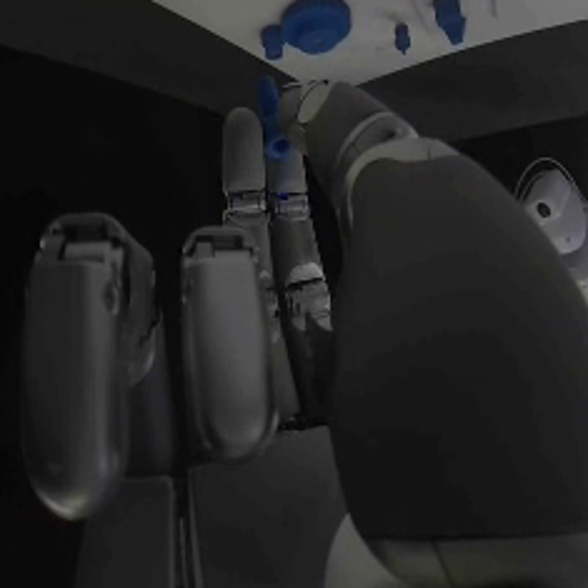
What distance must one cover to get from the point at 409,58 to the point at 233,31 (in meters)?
0.198

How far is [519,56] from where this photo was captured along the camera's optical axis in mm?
309

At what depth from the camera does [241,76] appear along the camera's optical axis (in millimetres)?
346

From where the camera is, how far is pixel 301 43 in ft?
0.826

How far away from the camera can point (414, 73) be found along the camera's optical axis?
0.364 m

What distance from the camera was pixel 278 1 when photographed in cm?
22.3

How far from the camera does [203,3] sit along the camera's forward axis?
21.7 centimetres

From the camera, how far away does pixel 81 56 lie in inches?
9.99

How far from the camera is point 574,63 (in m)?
0.313

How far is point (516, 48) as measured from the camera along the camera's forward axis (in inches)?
11.49

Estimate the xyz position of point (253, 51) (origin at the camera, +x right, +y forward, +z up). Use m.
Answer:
(-0.045, 0.291, 0.185)

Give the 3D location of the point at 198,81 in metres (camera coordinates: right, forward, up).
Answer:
(-0.114, 0.343, 0.185)

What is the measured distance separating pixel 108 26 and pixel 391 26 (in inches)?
9.98

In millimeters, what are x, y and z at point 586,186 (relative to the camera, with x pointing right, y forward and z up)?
(1440, 1211, 384)
